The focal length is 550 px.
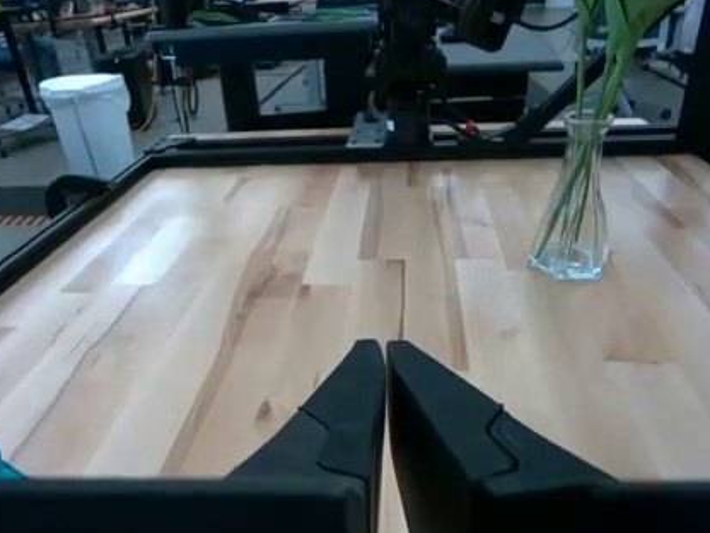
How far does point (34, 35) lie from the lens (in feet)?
13.80

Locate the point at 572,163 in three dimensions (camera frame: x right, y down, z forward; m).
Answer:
(0.170, -0.081, 0.438)

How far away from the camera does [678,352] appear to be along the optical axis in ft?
1.22

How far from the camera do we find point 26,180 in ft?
10.97

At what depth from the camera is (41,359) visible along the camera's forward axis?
0.40 meters

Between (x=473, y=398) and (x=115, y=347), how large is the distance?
384 millimetres

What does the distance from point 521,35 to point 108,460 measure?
122.7 centimetres

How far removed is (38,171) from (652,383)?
3.93m

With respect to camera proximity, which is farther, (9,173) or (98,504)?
(9,173)

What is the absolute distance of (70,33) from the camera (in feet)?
13.64

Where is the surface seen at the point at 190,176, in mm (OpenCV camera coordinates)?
(-223, -121, 739)

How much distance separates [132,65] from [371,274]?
4.10 m

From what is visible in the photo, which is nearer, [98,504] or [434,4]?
[98,504]

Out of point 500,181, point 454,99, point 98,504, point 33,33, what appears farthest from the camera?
point 33,33

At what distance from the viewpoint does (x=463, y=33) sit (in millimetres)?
530

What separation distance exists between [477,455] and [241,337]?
0.36 metres

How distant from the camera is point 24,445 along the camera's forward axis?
32.3 centimetres

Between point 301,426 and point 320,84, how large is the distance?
114.7 cm

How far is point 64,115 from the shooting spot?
297.5 cm

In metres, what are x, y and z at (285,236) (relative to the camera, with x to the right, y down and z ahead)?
(-0.071, -0.030, 0.561)

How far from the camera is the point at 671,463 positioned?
0.29 m

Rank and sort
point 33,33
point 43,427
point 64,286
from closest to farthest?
point 43,427, point 64,286, point 33,33

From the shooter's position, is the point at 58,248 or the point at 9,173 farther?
the point at 9,173
